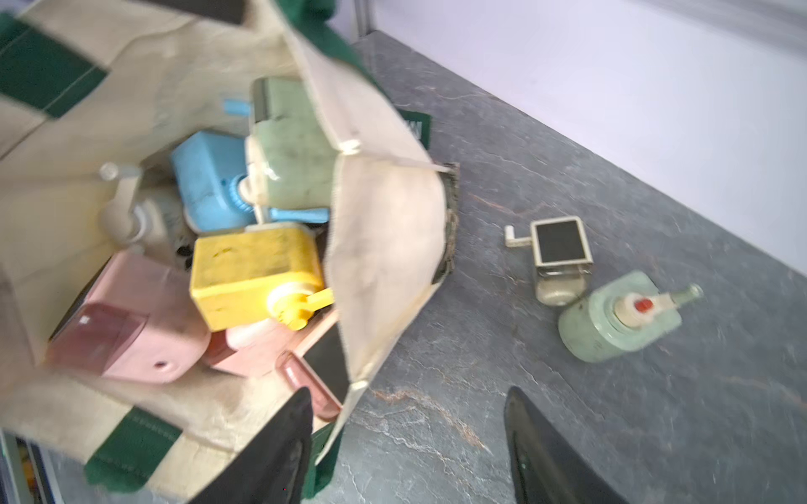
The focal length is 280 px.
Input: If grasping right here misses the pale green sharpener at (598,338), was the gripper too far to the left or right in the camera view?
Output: left
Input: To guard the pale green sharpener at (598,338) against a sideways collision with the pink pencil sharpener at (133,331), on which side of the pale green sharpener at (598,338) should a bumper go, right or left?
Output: left
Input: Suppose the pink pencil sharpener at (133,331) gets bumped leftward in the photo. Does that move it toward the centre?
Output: no
